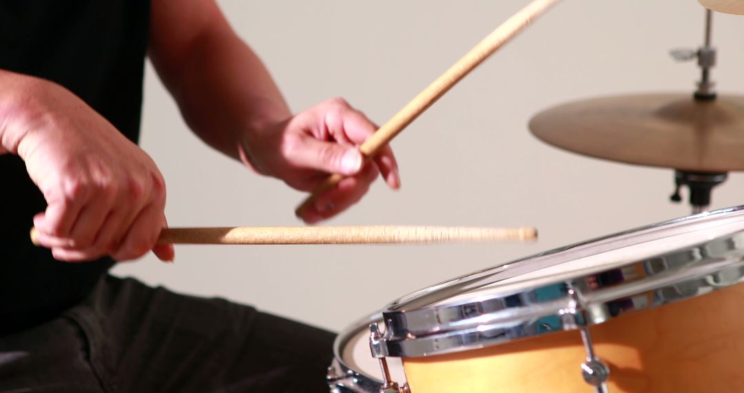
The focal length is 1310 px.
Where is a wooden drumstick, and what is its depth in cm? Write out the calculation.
Position in the image: (335, 233)
Opposite edges: (30, 233), (536, 233)
Apparent size = 536 - 30 = 506 px
Real size: about 37.8 cm
Depth = focal length * real size / apparent size = 1310 * 37.8 / 506 = 97.9 cm
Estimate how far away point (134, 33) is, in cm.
127.7
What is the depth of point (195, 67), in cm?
133.1
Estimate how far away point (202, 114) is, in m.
1.315
